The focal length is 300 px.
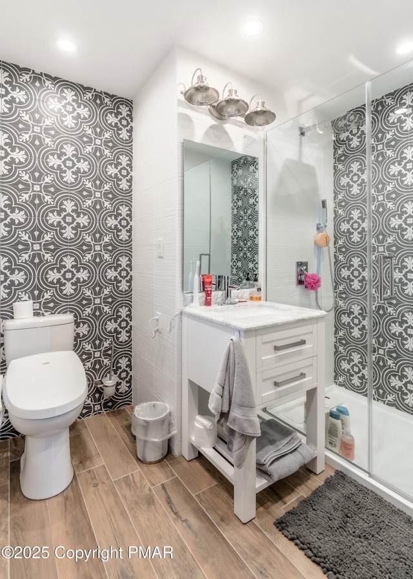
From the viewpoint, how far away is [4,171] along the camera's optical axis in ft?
6.28

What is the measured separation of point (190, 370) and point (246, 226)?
1044 millimetres

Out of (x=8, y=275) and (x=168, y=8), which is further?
(x=8, y=275)

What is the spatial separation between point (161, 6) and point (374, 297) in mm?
1935

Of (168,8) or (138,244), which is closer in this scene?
(168,8)

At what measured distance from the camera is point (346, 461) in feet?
5.55

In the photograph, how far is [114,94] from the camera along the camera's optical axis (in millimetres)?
2293

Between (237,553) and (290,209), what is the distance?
6.65ft

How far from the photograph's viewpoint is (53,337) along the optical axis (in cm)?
193

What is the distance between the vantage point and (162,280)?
196 centimetres

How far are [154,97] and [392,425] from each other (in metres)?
2.65

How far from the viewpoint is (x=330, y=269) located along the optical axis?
7.35 feet

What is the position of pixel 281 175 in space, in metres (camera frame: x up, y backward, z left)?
(0.85, -2.24, -0.55)

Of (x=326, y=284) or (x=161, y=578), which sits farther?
(x=326, y=284)

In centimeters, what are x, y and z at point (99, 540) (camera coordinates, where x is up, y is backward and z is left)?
(-106, -127, 45)

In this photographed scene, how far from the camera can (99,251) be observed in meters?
2.28

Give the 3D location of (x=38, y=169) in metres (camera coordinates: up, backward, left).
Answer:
(0.81, -2.02, 1.13)

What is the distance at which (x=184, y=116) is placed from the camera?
70.4 inches

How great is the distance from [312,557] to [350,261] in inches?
66.7

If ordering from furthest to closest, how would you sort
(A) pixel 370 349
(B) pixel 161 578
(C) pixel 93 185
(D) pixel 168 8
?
(C) pixel 93 185
(A) pixel 370 349
(D) pixel 168 8
(B) pixel 161 578

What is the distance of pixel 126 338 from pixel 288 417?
1363 millimetres

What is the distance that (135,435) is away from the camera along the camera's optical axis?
1.82 metres

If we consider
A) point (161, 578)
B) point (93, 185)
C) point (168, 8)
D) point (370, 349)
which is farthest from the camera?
point (93, 185)
